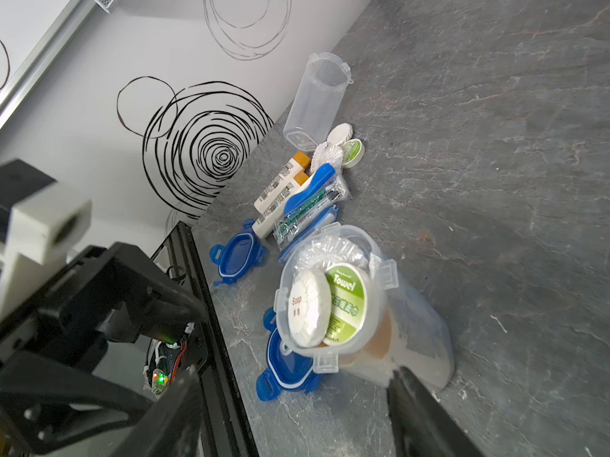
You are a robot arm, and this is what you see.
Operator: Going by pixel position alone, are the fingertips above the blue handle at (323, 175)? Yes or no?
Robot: No.
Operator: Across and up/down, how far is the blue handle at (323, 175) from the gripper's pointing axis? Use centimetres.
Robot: The alignment correction needed for the blue handle at (323, 175) in gripper coordinates is 3.8 cm right and 7.4 cm down.
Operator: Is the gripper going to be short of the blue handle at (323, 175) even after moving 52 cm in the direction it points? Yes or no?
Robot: No
